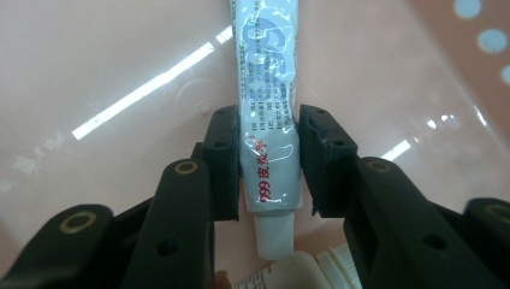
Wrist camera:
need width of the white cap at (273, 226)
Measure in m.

roughly 0.014 metres

